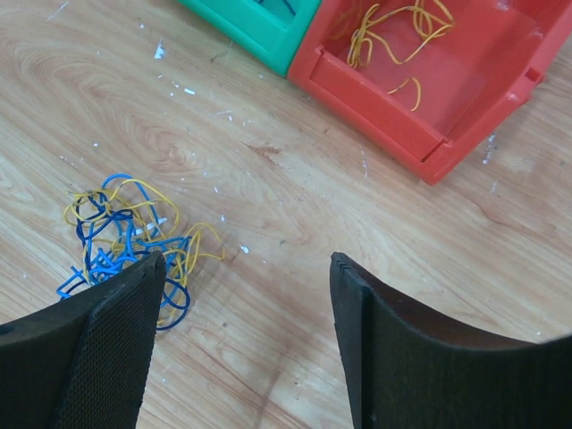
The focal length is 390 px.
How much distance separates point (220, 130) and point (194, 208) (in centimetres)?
6.1

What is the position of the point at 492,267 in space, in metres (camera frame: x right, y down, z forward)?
(0.136, 0.035, 0.261)

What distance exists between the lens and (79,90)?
0.917 ft

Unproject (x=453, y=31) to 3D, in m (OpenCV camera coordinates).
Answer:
(0.126, -0.138, 0.295)

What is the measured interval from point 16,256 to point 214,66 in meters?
0.196

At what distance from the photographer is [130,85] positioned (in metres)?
0.282

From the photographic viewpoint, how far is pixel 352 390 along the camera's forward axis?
0.114m

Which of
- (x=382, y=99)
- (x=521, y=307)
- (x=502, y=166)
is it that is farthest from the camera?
(x=502, y=166)

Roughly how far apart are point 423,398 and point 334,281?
0.074 meters

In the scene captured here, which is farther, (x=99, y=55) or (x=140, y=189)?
(x=99, y=55)

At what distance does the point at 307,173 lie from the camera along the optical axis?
271mm

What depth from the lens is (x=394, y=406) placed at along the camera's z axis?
7.8 cm

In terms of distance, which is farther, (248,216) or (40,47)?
(40,47)

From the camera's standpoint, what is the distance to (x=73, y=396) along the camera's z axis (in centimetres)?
7.4

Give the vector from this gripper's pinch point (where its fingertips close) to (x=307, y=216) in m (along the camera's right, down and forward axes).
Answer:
(0.029, -0.017, 0.116)

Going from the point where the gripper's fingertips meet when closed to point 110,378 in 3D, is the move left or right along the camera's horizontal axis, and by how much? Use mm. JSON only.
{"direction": "left", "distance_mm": 29}

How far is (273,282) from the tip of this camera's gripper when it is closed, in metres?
0.109

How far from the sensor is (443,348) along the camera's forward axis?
0.193ft

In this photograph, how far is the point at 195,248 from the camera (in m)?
0.257

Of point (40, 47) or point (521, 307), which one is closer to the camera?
point (521, 307)

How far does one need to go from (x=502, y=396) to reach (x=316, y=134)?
242 mm

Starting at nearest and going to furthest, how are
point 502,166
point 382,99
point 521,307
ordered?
point 382,99, point 521,307, point 502,166

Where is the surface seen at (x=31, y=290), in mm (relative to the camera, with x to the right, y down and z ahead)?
(-171, 51, 248)

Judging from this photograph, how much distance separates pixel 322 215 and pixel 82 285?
168 mm

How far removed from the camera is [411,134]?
23.7 cm

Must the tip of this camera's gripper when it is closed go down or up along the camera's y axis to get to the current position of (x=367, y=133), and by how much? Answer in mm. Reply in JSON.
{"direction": "up", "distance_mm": 71}

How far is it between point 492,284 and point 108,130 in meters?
0.286
